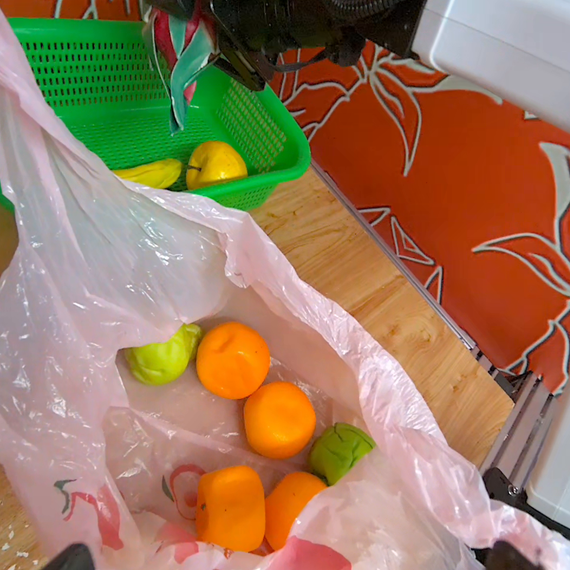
- in the photo, which way should the gripper shift sideways to get out of the way of the pink plastic bag at (90, 253)?
(1) right (2) left
- 1
- Which lies at a greater distance from the gripper's fingertips, the pink-and-green dragon fruit at (185, 44) or the round green fruit at (341, 448)?
(1) the pink-and-green dragon fruit (2) the round green fruit
- 1
- is the green pear at (161, 357) right of the gripper?
(1) No (2) Yes
- 1
